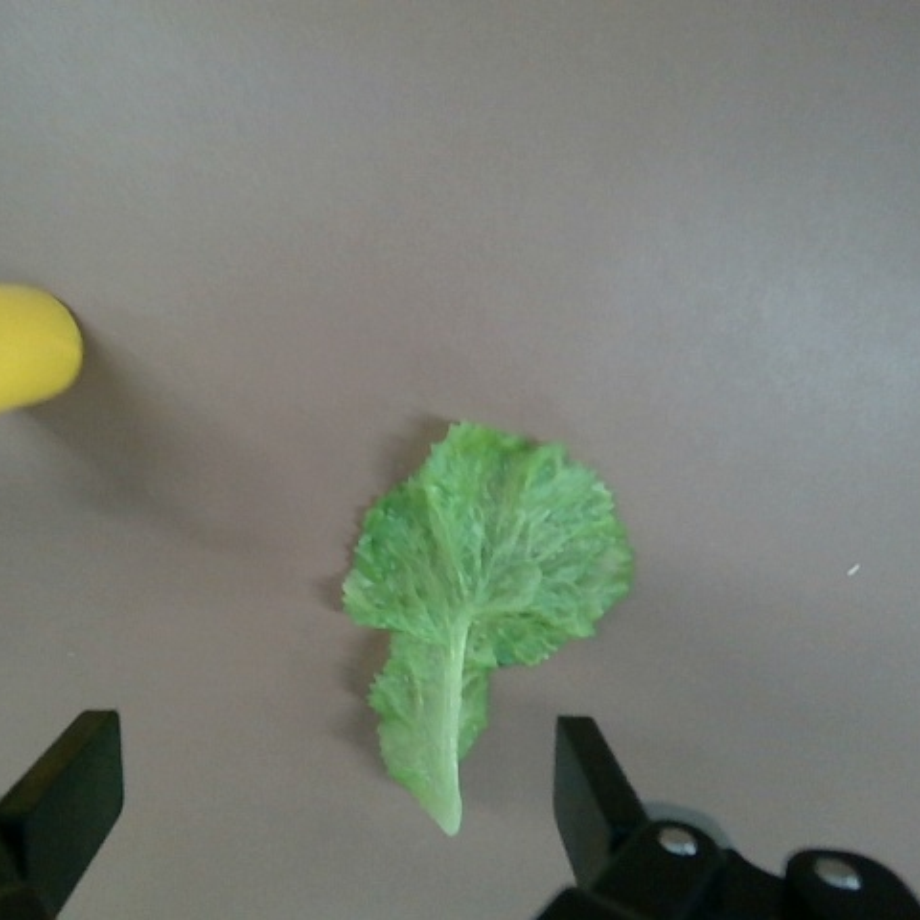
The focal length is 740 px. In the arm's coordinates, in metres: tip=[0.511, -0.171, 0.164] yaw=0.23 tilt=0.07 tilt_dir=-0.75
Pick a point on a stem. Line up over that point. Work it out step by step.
Stem: at (447, 744)
Spot straight below the gripper: (350, 532)
Error right in the picture ≈ 0.039 m
Error up in the picture ≈ -0.083 m
Picture right, in the arm's axes = (cos(yaw), sin(yaw)) = (cos(0.23), sin(0.23)) = (0.974, 0.228)
Picture up, in the arm's axes = (-sin(yaw), cos(yaw)) = (-0.228, 0.974)
Move = error right × picture right + error up × picture up = 0.039 × (0.974, 0.228) + (-0.083) × (-0.228, 0.974) = (0.057, -0.072) m
Target = tip + move = (0.511, -0.171) + (0.057, -0.072) = (0.568, -0.243) m
Distance to move = √(0.057² + (-0.072)²) = 0.092 m
Already lined up (within 0.02 m)? 0.092 ≥ 0.02, so no
